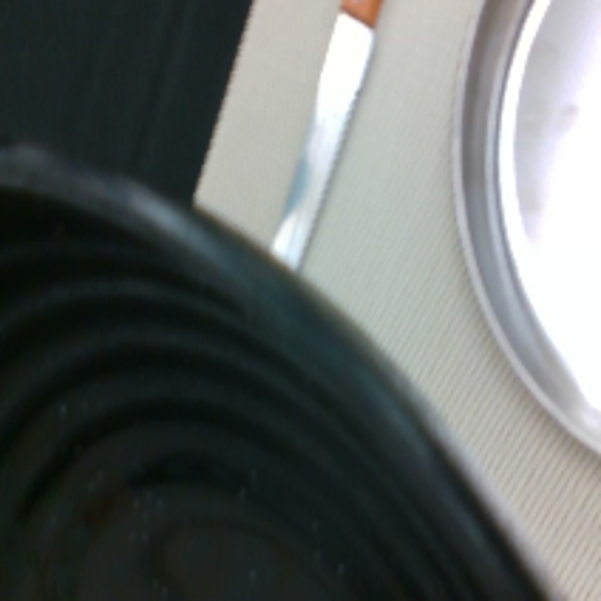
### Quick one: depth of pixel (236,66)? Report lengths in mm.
326 millimetres from the camera.

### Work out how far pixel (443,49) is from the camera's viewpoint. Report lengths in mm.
291 millimetres, roughly.

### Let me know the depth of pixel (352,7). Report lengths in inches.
About 12.0 inches from the camera.

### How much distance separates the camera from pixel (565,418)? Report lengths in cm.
25.2 centimetres, roughly.

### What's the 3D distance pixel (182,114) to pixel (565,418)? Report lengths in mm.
The distance is about 193 millimetres.

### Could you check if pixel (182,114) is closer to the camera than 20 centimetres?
no

